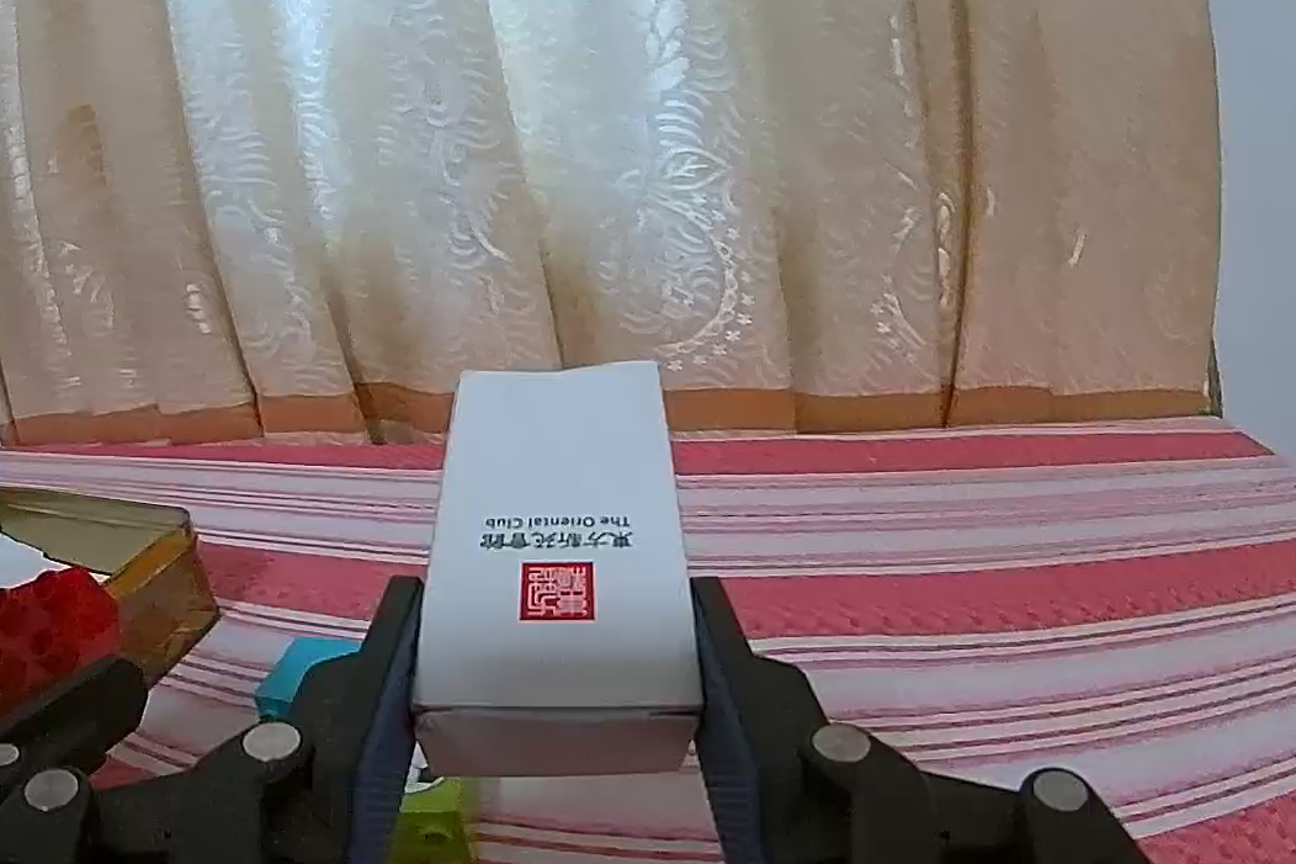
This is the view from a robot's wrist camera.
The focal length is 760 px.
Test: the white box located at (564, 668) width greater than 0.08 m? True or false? false
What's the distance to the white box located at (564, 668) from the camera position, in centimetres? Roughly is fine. It's about 10 cm away.
